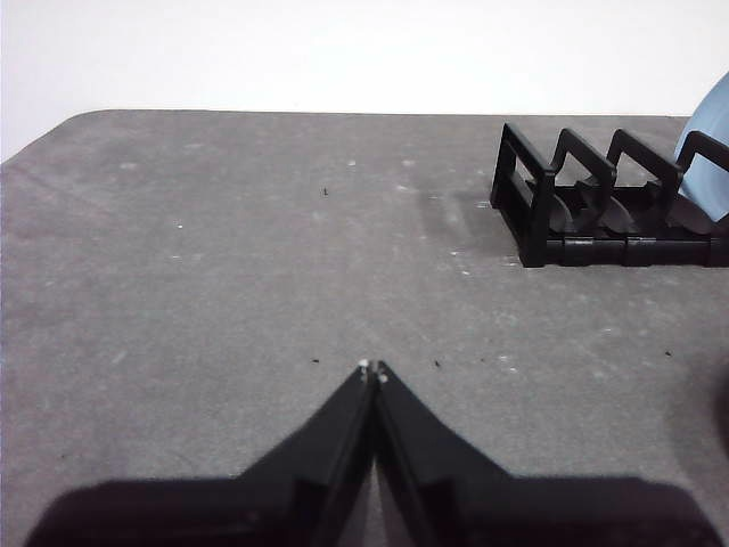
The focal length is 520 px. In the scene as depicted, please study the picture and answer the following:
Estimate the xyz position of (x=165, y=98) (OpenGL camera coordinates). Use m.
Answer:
(-0.291, 0.248, -0.732)

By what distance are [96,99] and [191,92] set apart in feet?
0.437

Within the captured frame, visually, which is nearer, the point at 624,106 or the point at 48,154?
the point at 48,154

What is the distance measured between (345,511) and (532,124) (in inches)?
28.46

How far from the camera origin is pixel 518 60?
732 millimetres

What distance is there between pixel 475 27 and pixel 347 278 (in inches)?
19.27

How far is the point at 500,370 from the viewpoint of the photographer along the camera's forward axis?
1.016 feet

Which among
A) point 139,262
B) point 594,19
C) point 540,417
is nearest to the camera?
point 540,417

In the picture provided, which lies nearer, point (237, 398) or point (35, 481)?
point (35, 481)

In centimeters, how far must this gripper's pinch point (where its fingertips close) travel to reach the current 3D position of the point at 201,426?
16.9

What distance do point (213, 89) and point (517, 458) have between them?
2.159ft

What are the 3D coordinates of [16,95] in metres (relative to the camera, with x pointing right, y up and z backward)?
(-0.495, 0.249, -0.719)

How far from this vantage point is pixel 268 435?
0.865ft

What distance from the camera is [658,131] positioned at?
71.6 centimetres

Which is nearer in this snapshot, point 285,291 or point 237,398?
point 237,398

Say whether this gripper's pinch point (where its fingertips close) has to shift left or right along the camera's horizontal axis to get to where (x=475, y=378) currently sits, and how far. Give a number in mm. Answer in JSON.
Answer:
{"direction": "right", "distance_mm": 60}

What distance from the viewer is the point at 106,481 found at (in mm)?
240

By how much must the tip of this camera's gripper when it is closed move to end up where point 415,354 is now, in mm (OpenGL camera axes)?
(26, -23, -186)

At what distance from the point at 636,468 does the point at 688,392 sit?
0.243ft

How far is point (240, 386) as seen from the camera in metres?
0.292

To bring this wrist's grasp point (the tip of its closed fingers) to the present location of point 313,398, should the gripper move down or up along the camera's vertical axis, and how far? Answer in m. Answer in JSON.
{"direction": "down", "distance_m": 0.042}

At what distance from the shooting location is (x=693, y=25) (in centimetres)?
71.5

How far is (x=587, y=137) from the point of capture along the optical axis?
686 millimetres

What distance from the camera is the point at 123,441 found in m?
0.259

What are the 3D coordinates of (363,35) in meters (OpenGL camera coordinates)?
(-0.012, 0.322, -0.702)

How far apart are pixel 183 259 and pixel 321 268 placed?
0.108m

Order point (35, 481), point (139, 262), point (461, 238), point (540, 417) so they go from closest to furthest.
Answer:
point (35, 481) → point (540, 417) → point (139, 262) → point (461, 238)
